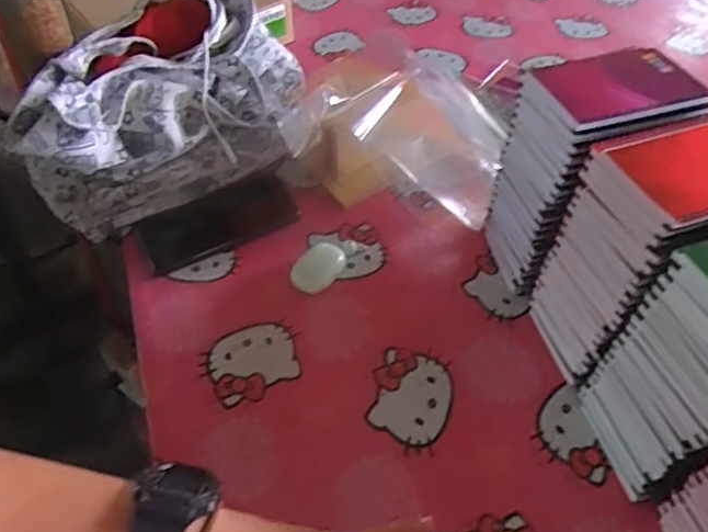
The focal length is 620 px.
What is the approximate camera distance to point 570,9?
3.231 feet

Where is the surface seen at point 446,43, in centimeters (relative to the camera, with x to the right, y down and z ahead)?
(14.3, -34.2, 92.1)

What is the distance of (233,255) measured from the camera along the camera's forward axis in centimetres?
65.0

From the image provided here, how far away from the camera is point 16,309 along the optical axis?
1640 millimetres

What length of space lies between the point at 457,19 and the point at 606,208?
0.62 meters

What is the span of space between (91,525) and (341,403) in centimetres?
25.3

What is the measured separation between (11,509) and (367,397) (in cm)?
28.8

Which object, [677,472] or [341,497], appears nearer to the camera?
[677,472]

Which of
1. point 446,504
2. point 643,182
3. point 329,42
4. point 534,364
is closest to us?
point 643,182

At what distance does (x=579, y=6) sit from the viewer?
3.266 ft

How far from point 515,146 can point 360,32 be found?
452 millimetres

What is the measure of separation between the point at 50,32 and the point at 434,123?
0.42 meters

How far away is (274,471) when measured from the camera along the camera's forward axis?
52.2cm

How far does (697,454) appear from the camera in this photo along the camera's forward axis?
430mm

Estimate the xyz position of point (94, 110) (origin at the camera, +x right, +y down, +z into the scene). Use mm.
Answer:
(-244, -147, 580)

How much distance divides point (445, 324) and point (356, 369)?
0.10 m

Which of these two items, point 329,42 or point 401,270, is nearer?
point 401,270

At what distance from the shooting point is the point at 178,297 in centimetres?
61.8

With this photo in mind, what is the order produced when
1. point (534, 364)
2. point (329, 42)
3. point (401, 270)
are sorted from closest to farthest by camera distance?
point (534, 364)
point (401, 270)
point (329, 42)

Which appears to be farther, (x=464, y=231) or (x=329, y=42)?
(x=329, y=42)

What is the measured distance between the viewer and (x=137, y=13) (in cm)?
69.9

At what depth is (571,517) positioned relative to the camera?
1.623ft

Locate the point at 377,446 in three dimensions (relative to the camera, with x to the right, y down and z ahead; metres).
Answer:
(0.020, 0.146, 0.531)
